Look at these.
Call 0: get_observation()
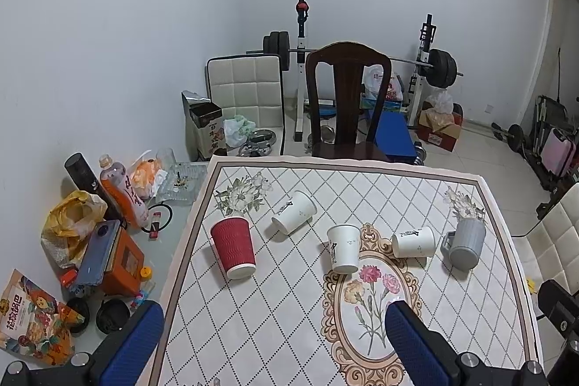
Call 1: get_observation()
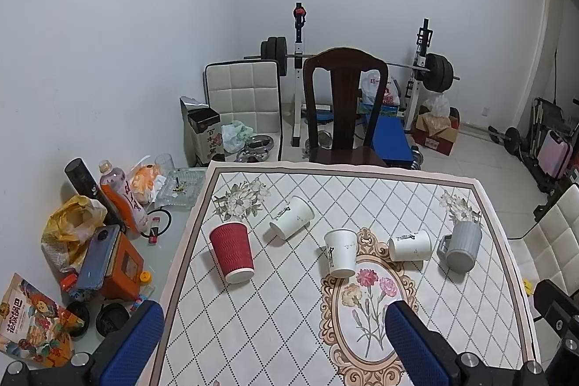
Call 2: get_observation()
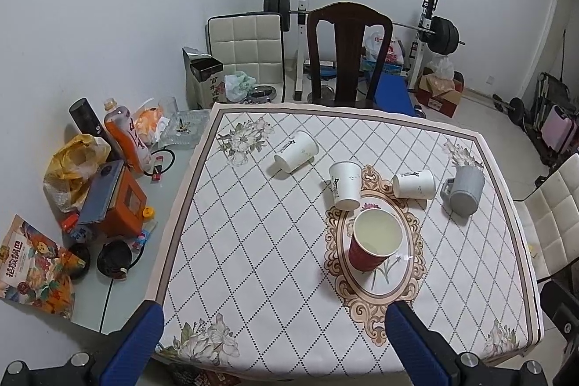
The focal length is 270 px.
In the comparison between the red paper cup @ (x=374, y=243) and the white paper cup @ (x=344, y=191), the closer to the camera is the red paper cup.
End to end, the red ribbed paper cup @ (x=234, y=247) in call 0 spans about 13 centimetres.
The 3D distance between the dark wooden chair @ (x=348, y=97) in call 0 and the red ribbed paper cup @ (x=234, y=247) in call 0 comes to 103 centimetres.
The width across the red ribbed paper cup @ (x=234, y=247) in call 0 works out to 8 centimetres.
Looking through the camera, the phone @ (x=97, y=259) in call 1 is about 47 centimetres away.
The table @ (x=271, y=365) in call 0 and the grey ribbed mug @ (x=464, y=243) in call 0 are 48 centimetres apart.
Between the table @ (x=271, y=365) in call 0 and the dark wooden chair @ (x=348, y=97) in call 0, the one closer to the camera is the table.
